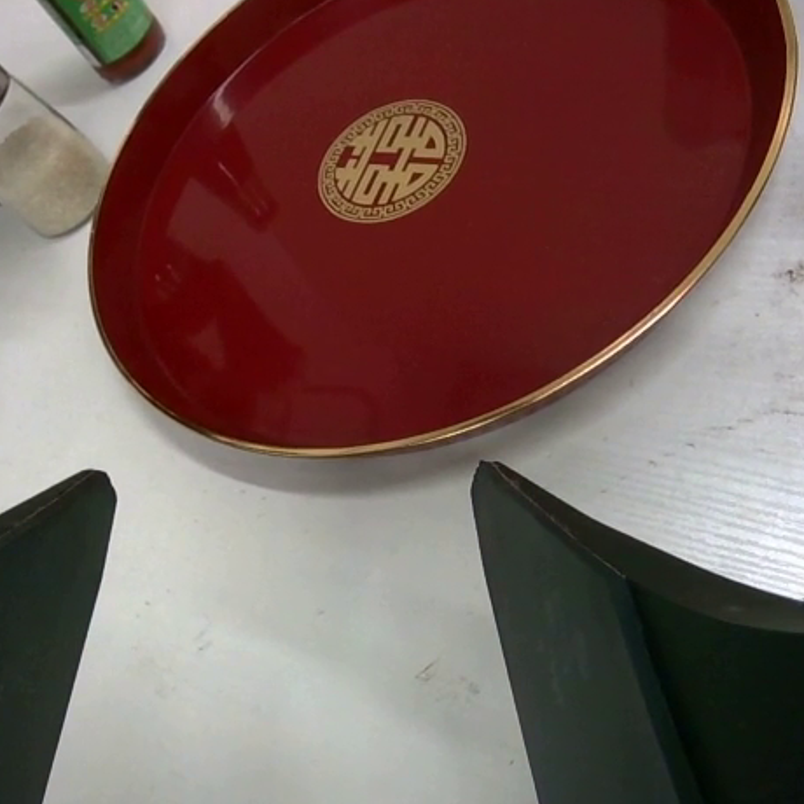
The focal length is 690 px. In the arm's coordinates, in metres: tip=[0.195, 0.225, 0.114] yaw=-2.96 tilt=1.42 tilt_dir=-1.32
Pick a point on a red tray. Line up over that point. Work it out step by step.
Red tray: at (413, 193)
Going straight down, the gripper lands at: (431, 587)
Error right in the picture ≈ 0.012 m (measured parallel to the ground, though from here the point appears left of the landing spot)
Error up in the picture ≈ 0.165 m
Picture right, in the arm's axes = (cos(yaw), sin(yaw)) = (cos(-2.96), sin(-2.96)) = (-0.984, -0.181)
Picture up, in the arm's axes = (-sin(yaw), cos(yaw)) = (0.181, -0.984)
Move = error right * picture right + error up * picture up = 0.012 * (-0.984, -0.181) + 0.165 * (0.181, -0.984) = (0.018, -0.165) m
Target = tip + move = (0.195, 0.225) + (0.018, -0.165) = (0.213, 0.060) m
Length of the move = sqrt(0.018^2 + (-0.165)^2) = 0.166 m
Lined up to begin with (within 0.02 m)? 0.166 >= 0.02, so no
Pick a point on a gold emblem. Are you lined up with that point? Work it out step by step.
Gold emblem: at (390, 163)
Going straight down, the gripper lands at: (431, 587)
Error right in the picture ≈ 0.004 m
Error up in the picture ≈ 0.186 m
Picture right, in the arm's axes = (cos(yaw), sin(yaw)) = (cos(-2.96), sin(-2.96)) = (-0.984, -0.181)
Picture up, in the arm's axes = (-sin(yaw), cos(yaw)) = (0.181, -0.984)
Move = error right * picture right + error up * picture up = 0.004 * (-0.984, -0.181) + 0.186 * (0.181, -0.984) = (0.030, -0.184) m
Target = tip + move = (0.195, 0.225) + (0.030, -0.184) = (0.225, 0.041) m
Length of the move = sqrt(0.030^2 + (-0.184)^2) = 0.186 m
Lined up (within 0.02 m)? 0.186 >= 0.02, so no
